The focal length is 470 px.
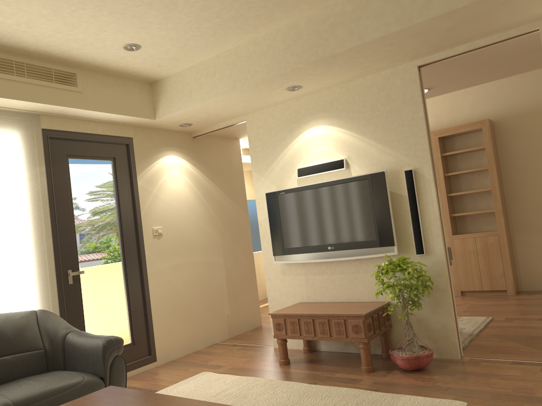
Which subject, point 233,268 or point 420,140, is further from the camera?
point 233,268

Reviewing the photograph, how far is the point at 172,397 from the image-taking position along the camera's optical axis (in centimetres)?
244

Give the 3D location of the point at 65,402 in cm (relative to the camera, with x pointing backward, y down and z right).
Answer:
(-307, 131, -135)

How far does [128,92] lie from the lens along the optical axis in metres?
4.78

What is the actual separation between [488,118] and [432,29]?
3847 millimetres

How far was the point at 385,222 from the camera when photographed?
4.21 meters

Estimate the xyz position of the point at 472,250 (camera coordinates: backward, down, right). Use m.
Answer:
(-6.67, 0.67, 2.86)

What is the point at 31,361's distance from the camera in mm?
3518

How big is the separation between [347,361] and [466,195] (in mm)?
3814

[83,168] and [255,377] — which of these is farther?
[83,168]

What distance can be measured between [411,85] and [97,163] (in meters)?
3.15

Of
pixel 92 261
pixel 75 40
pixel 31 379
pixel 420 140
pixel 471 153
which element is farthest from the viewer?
pixel 471 153

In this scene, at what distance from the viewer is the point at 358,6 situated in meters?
3.58

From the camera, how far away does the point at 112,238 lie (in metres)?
4.81

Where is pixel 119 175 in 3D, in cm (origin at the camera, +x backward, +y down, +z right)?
(-494, -29, -160)

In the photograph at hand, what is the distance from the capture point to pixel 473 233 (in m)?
6.70

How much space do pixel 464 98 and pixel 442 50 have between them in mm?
3350

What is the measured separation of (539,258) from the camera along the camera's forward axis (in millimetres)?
6435

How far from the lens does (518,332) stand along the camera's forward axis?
4.54m

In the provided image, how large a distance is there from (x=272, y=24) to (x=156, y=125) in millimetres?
1923

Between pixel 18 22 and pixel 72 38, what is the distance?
43cm

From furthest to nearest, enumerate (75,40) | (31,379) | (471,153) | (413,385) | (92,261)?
(471,153)
(92,261)
(75,40)
(413,385)
(31,379)

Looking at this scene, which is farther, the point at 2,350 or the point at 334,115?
the point at 334,115
